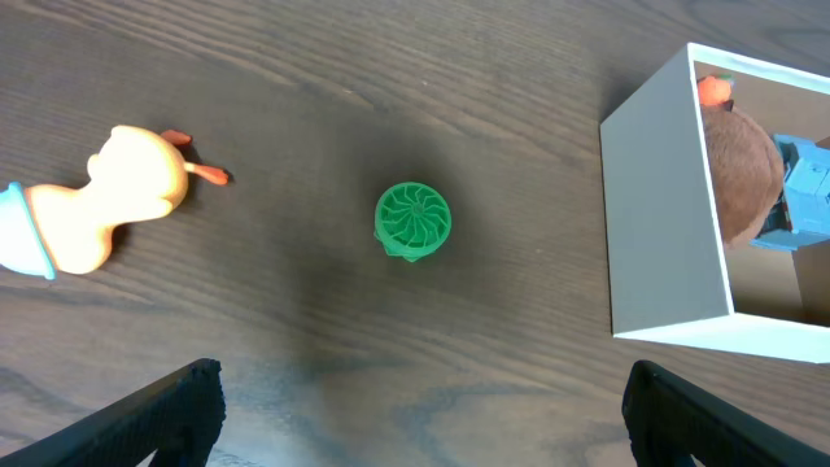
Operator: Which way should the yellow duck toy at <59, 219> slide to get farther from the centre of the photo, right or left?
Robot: Left.
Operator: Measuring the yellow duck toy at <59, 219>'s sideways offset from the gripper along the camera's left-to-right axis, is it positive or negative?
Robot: Negative.
